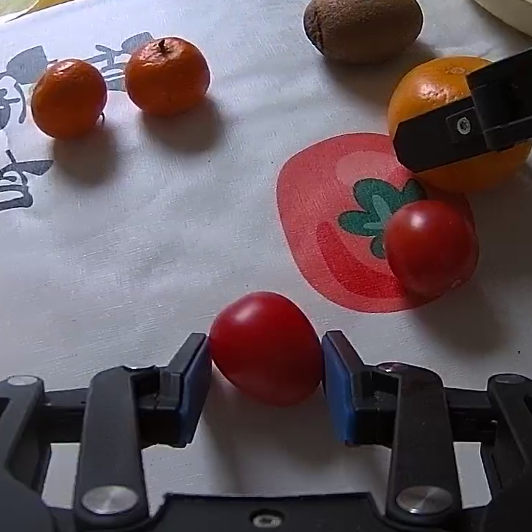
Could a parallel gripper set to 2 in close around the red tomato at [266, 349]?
yes
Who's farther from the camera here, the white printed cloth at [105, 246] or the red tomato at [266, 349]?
the white printed cloth
